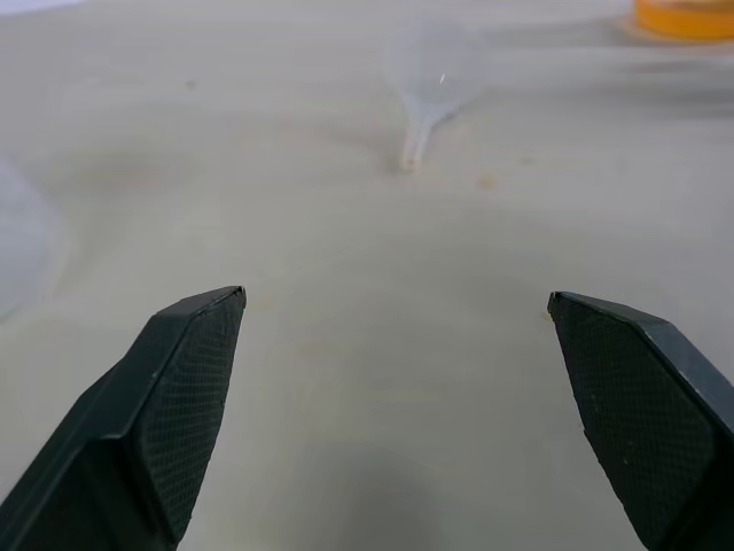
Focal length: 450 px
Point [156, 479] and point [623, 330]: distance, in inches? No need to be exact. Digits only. 3
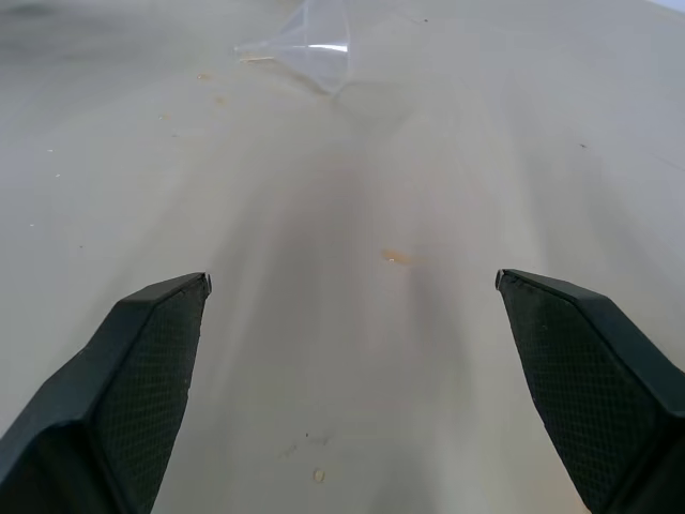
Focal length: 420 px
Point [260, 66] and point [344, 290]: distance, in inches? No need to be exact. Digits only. 8
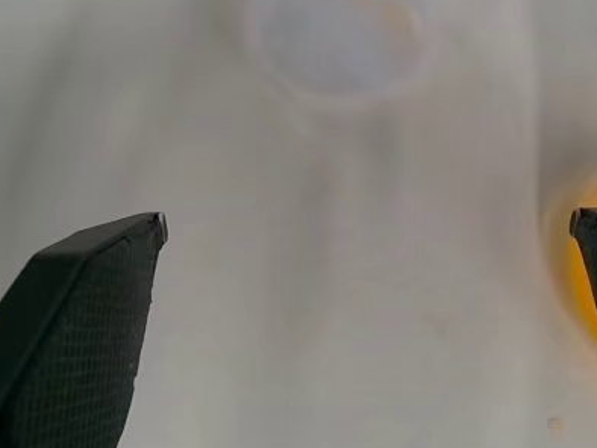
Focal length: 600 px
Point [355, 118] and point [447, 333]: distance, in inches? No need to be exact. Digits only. 4
